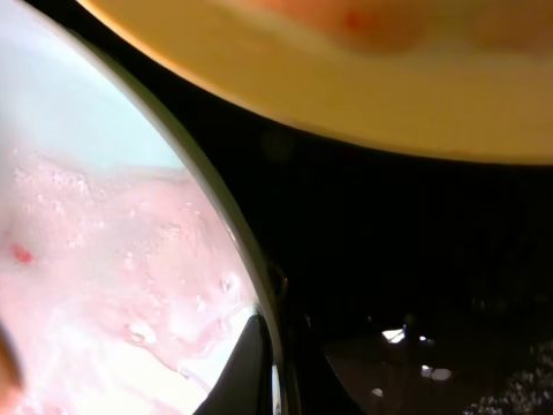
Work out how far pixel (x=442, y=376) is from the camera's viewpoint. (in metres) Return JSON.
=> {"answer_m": 0.089}
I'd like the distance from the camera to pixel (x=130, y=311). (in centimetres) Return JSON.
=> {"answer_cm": 11.2}
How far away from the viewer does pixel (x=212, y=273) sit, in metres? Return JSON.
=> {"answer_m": 0.098}
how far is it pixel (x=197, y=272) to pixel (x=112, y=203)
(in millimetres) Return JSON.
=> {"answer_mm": 31}
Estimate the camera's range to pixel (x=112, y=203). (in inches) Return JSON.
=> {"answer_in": 4.1}
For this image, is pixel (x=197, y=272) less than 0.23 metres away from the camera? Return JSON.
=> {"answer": true}
